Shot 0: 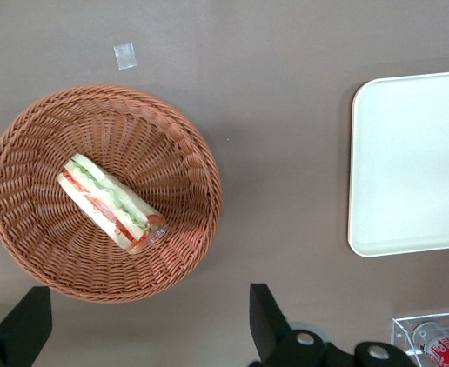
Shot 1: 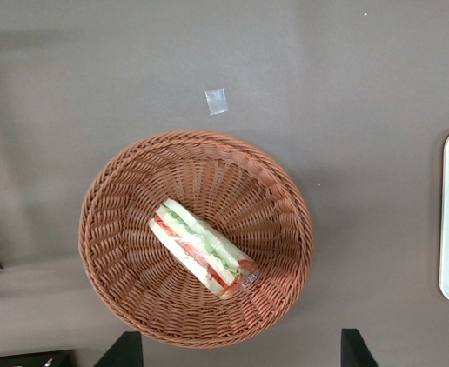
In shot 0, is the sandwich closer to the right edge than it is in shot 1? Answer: No
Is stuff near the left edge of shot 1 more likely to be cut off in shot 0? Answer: Yes
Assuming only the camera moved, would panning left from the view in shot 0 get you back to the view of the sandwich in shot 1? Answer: Yes
